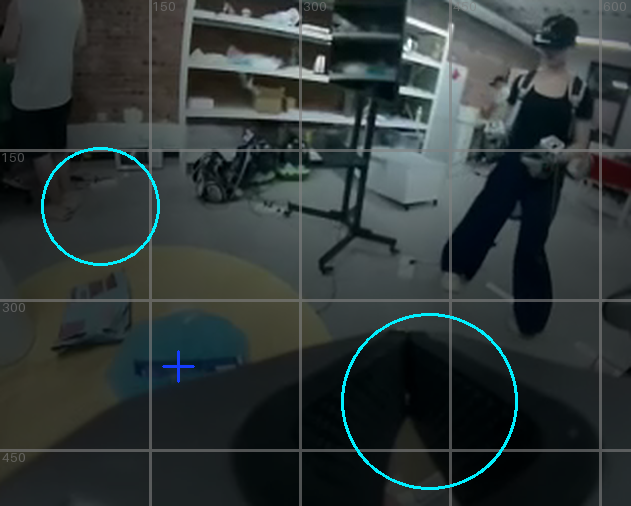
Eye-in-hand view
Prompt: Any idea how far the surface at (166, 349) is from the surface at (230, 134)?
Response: 3.21 m

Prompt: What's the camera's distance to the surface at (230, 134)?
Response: 3.17 m

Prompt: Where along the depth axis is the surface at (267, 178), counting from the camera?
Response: 2.74 m

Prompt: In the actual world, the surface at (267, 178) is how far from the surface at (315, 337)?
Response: 2.44 m

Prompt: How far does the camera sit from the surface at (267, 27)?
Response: 2.29 m

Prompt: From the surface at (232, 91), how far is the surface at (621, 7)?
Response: 5.06 m

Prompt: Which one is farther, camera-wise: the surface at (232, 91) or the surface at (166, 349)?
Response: the surface at (232, 91)

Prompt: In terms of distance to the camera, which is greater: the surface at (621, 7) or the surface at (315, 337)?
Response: the surface at (621, 7)

